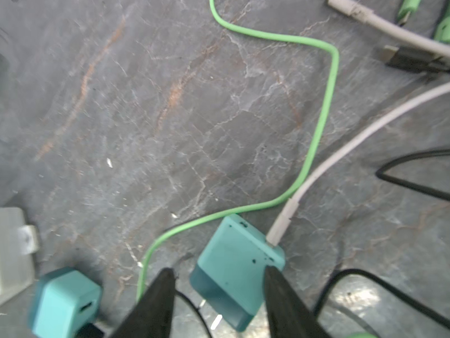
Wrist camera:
In the picture, is the green plug at pixel (442,35) further left or further right than the teal plug at pixel (67,295)? Answer: right
which way vertically in the image should the gripper go to move toward the teal plug at pixel (67,295), down or up? Answer: down
To get to the teal plug at pixel (67,295), does the green plug at pixel (442,35) need to travel up or down in the frame? Answer: down
Does a forward translation of 20 mm leave the gripper's fingertips short of the point level with the green plug at pixel (442,35)? True or false? Answer: true
